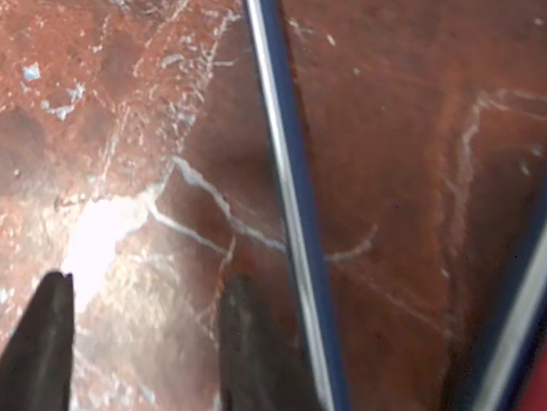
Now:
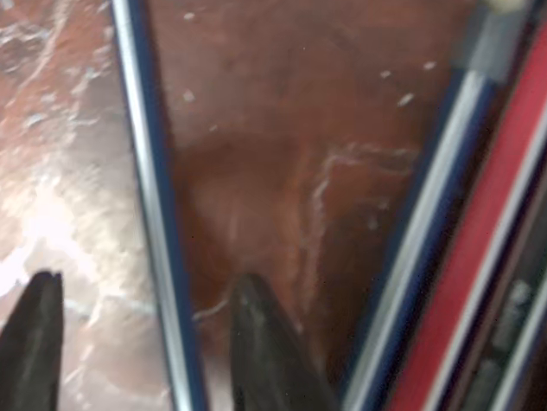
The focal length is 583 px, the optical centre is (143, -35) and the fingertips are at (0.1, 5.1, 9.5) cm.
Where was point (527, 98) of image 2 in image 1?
out of view
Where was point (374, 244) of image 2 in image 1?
[526, 190]
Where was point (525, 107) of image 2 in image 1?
out of view
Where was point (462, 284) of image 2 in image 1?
out of view
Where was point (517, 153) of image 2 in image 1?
out of view
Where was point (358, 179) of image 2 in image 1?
[509, 125]
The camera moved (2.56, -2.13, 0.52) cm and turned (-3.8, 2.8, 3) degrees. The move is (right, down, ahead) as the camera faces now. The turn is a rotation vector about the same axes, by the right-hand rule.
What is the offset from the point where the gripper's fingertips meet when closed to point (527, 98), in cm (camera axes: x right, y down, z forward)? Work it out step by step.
Same point in image 1: out of view, so can't triangulate
Estimated depth ≈ 10.3 cm
Right of the camera ≈ 6.8 cm
Down from the camera ≈ 2.2 cm
From the fingertips = (right, down, depth) − fingertips = (6.8, 2.2, 10.3) − (0.1, 5.1, 9.5) = (6.7, -2.9, 0.8) cm
Between the fingers? no
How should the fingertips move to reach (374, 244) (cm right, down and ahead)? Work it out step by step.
Same point in image 1: (526, 190)
Lens distortion: small
Without the rotation = (526, 190) rotated by (3.8, -2.8, -3) degrees = (488, 122)
Shift in y = 122 − 244 = -122 px
Pixels from centre = 122 − (-35) = 157 px
Depth = (focal length × move down − pixels from centre × move ahead) / shift = (583 × (-2.13) − 157 × 0.52) / (-122) = (-1241.79 − 81.64) / (-122) = -1323.43 / (-122) = 10.8 cm
Right of the camera ≈ 4.3 cm
Down from the camera ≈ 4.8 cm
From the fingertips = (right, down, depth) − fingertips = (4.3, 4.8, 10.8) − (0.1, 5.1, 9.5) = (4.2, -0.3, 1.3) cm
Between the fingers? maybe
